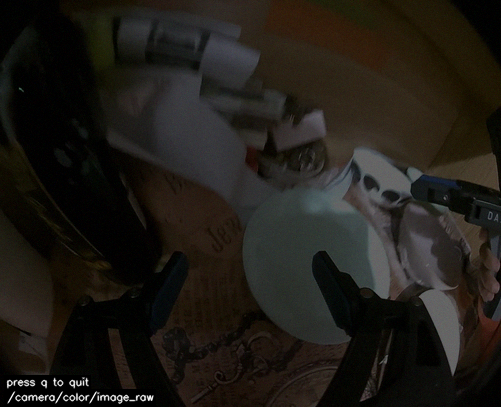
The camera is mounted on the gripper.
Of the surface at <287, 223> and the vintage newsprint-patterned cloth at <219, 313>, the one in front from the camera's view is the vintage newsprint-patterned cloth at <219, 313>.
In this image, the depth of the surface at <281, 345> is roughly 13 centimeters.
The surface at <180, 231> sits 15 centimeters from the camera.
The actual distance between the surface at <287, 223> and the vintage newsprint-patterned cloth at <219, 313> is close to 12 centimeters.
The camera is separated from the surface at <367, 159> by 30 centimeters.
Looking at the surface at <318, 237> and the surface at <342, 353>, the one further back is the surface at <318, 237>.
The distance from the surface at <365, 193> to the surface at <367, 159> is 8 centimeters.
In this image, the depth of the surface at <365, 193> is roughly 27 centimeters.
